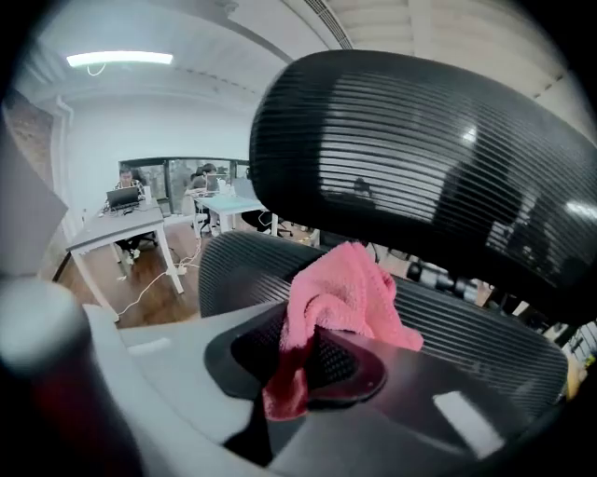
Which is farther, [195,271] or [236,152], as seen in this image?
[236,152]

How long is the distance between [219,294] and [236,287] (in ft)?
0.106

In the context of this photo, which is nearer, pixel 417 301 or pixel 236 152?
pixel 417 301

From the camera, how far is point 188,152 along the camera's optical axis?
215.9 cm

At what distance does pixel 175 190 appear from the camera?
2.296 meters

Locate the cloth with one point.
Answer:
(340, 293)

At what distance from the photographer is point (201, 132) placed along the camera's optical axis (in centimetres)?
216.3

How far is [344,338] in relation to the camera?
6.6cm

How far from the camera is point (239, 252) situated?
14.0 centimetres

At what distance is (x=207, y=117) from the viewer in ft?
6.832

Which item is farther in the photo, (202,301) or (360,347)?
(202,301)

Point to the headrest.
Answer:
(409, 158)

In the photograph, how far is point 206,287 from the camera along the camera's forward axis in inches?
6.08

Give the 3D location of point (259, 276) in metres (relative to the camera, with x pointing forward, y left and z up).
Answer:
(0.128, 0.038, -0.038)

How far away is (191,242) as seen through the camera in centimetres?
186.4

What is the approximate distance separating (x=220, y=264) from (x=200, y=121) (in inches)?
140.37

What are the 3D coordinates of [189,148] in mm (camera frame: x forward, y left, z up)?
(2141, 2214, 1774)

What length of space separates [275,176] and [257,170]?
0.014 metres
